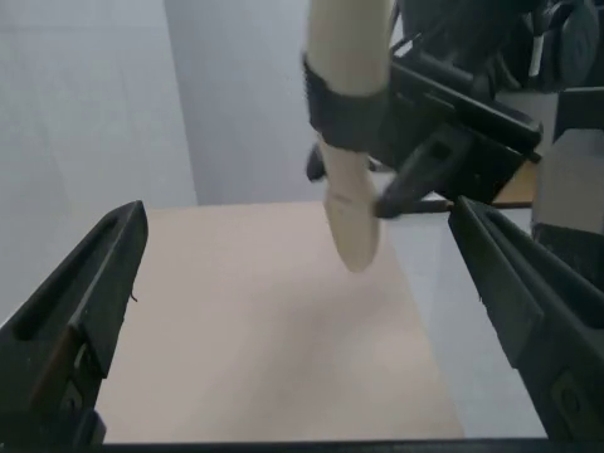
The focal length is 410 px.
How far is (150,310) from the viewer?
0.571 metres

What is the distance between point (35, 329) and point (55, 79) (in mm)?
779

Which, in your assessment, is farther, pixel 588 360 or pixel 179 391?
pixel 179 391

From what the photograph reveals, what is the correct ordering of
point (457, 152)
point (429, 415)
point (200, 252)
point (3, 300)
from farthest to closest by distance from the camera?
point (200, 252) > point (3, 300) > point (429, 415) > point (457, 152)

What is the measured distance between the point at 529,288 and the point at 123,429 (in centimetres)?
41.7

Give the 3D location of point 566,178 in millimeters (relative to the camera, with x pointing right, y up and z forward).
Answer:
(247, 45, 398)

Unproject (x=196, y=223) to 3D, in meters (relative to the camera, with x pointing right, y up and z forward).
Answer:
(-0.229, 0.007, 0.858)

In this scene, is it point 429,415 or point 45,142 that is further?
point 45,142

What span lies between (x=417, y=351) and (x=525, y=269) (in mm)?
436

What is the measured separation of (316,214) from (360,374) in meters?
0.452

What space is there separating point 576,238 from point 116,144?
896 mm

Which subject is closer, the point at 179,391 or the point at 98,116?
the point at 179,391

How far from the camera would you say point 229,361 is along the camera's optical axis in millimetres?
478

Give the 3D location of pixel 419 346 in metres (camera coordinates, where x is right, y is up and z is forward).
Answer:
(0.141, -0.146, 0.505)

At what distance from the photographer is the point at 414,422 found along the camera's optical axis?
407 millimetres

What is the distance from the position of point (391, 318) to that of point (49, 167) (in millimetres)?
620

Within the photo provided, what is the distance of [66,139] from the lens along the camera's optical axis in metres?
0.721

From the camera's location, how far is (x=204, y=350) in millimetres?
495

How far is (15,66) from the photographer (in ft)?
1.929

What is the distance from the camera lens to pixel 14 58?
585 mm

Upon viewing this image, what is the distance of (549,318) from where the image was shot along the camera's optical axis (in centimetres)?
8.6

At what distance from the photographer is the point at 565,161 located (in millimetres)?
395

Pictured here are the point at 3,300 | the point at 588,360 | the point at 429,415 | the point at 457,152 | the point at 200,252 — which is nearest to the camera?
the point at 588,360
